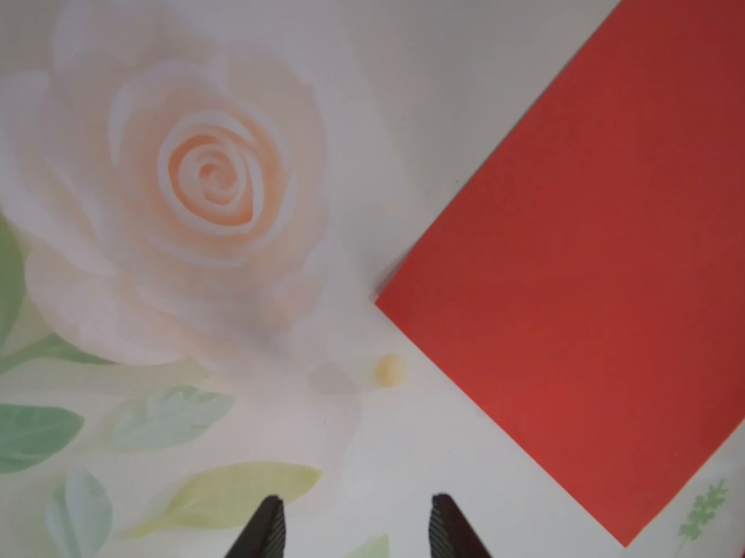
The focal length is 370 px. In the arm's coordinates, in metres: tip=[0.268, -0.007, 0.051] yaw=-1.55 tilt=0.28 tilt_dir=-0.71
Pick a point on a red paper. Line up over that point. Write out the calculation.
Red paper: pixel (601, 288)
Spot straight below the gripper: (340, 428)
Gap right in the image ≈ 0.104 m
Gap up in the image ≈ 0.043 m
Image right, in the arm's axes = (cos(yaw), sin(yaw)) = (cos(-1.55), sin(-1.55)) = (0.021, -1.000)
Image up, in the arm's axes = (-sin(yaw), cos(yaw)) = (1.000, 0.021)
Move = gap right × image right + gap up × image up = 0.104 × (0.021, -1.000) + 0.043 × (1.000, 0.021) = (0.045, -0.103) m
New position = tip + move = (0.268, -0.007) + (0.045, -0.103) = (0.313, -0.110) m
Distance to move = √(0.045² + (-0.103)²) = 0.112 m
Lined up to begin with (within 0.02 m)? 0.112 ≥ 0.02, so no
